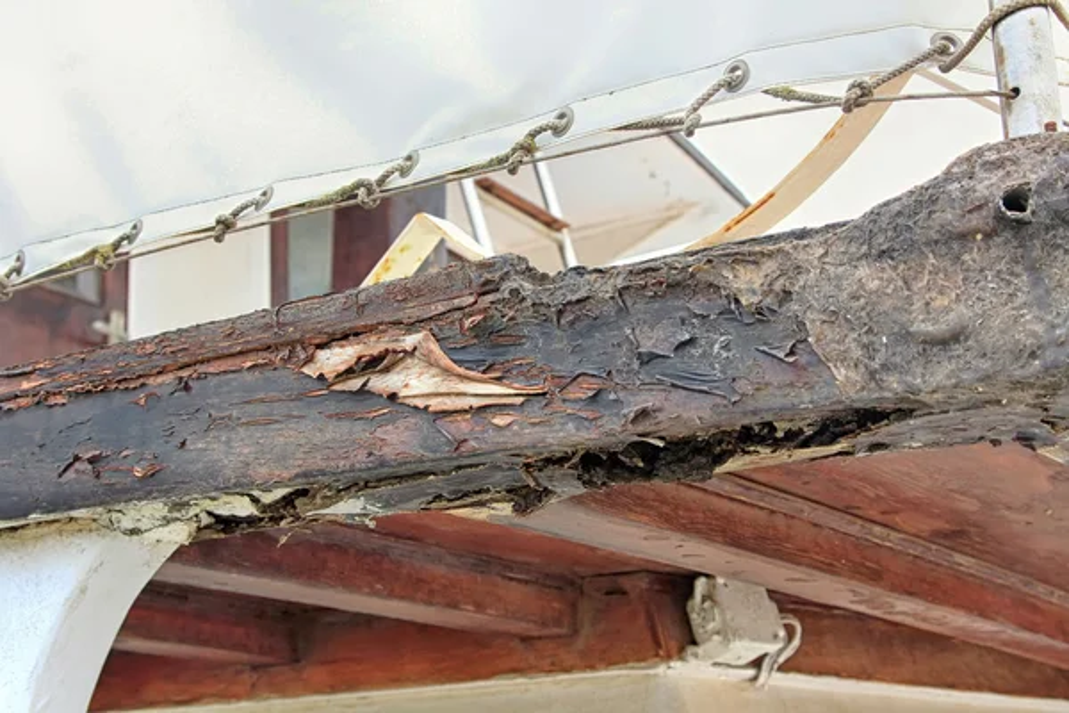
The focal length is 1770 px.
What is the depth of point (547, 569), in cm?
201.6
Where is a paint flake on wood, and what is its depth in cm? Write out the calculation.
Pixel: (410, 373)
Edge pixels: (312, 355), (542, 393)
Apparent span = sqrt((542 - 312)**2 + (393 - 355)**2) = 233 px
True span ~ 17.5 cm
Distance from the camera = focal length * true span / apparent span = 1770 * 17.5 / 233 = 132.9 cm
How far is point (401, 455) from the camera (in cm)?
132.1
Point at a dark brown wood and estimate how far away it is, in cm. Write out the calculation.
Pixel: (380, 580)
Edge pixels: (166, 562), (576, 601)
Apparent span = sqrt((576 - 166)**2 + (601 - 562)**2) = 412 px
True span ~ 43.3 cm
Distance from the camera = focal length * true span / apparent span = 1770 * 43.3 / 412 = 186.0 cm
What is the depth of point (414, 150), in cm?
147.0
